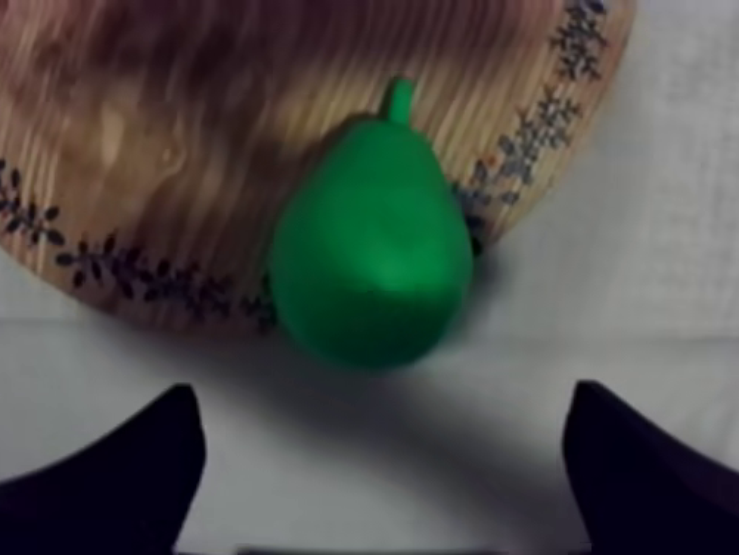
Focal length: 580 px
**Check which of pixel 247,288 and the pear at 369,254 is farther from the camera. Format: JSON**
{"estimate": "pixel 247,288"}

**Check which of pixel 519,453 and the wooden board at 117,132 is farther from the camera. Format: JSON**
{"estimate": "pixel 519,453"}

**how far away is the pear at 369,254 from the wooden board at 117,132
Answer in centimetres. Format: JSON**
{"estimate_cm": 11.9}

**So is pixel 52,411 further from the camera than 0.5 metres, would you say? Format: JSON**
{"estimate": false}

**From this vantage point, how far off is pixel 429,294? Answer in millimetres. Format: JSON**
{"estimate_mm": 153}

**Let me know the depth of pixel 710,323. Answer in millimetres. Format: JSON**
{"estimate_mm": 235}

